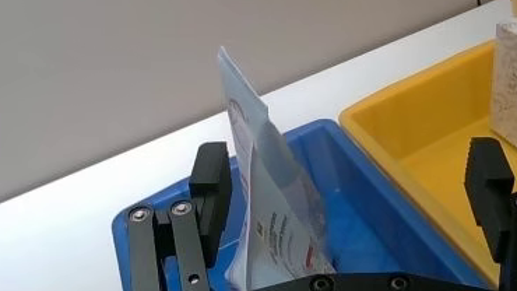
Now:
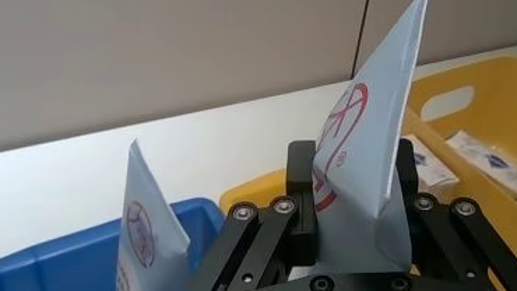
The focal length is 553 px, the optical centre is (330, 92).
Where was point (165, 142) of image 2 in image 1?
[298, 98]
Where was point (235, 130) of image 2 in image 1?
[363, 75]
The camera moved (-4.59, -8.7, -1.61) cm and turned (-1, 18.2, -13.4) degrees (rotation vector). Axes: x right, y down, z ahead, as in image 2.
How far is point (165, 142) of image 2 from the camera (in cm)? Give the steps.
In image 1: (298, 98)
Lens distortion: small
With the camera's turn undone = (298, 98) rotated by (1, -18.2, 13.4) degrees = (114, 59)
Parallax in y = 59 − 142 = -83 px
Pixels from centre = 59 − 92 = -33 px
Depth = (focal length × move down − pixels from centre × move ahead) / parallax = (553 × (-8.7) − (-33) × (-1.61)) / (-83) = (-4811.1 − 53.13) / (-83) = -4864.23 / (-83) = 58.6 cm
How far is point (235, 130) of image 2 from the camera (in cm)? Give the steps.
In image 1: (363, 75)
Lens distortion: small
With the camera's turn undone = (363, 75) rotated by (1, -18.2, 13.4) degrees = (190, 52)
Parallax in y = 52 − 130 = -78 px
Pixels from centre = 52 − 92 = -40 px
Depth = (focal length × move down − pixels from centre × move ahead) / parallax = (553 × (-8.7) − (-40) × (-1.61)) / (-78) = (-4811.1 − 64.4) / (-78) = -4875.5 / (-78) = 62.5 cm
